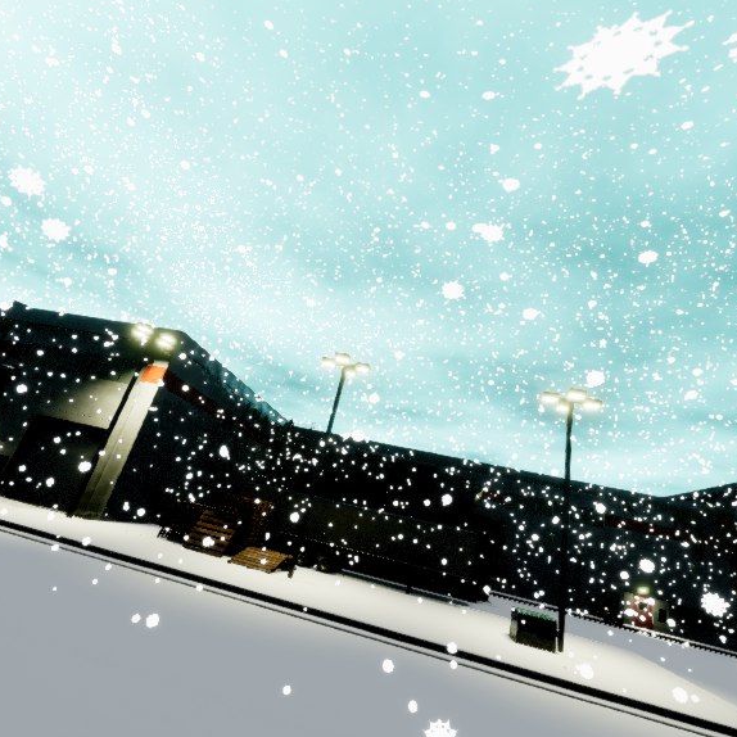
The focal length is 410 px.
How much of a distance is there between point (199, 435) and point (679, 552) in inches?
1620

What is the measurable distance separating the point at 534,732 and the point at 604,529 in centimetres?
3540

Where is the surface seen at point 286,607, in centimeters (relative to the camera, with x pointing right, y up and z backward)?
(-248, -735, -1282)

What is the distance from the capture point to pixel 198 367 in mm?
27454

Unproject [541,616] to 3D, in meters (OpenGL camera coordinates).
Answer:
(6.35, -9.11, -15.13)

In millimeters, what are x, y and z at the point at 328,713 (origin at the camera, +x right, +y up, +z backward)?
(-639, -5530, -6724)

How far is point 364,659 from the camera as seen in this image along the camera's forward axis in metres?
9.87

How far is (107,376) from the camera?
2493cm

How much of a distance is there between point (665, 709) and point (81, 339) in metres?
31.8

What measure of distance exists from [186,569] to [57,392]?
1739 cm

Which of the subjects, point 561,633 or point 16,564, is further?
point 561,633

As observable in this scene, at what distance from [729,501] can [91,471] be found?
60.4 meters

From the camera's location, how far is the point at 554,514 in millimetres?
38400

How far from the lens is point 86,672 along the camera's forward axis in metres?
6.26

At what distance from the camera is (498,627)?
17507mm

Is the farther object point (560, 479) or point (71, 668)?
point (560, 479)

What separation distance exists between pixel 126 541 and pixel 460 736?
15114mm

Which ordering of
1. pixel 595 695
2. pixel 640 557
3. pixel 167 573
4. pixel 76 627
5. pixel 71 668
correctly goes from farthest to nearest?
pixel 640 557
pixel 167 573
pixel 595 695
pixel 76 627
pixel 71 668

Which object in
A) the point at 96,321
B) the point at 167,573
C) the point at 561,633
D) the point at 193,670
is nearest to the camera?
the point at 193,670

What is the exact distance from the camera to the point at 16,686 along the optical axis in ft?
18.0

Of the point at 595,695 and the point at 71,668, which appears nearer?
the point at 71,668

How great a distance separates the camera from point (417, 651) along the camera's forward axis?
11.6 meters

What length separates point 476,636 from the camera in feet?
47.1
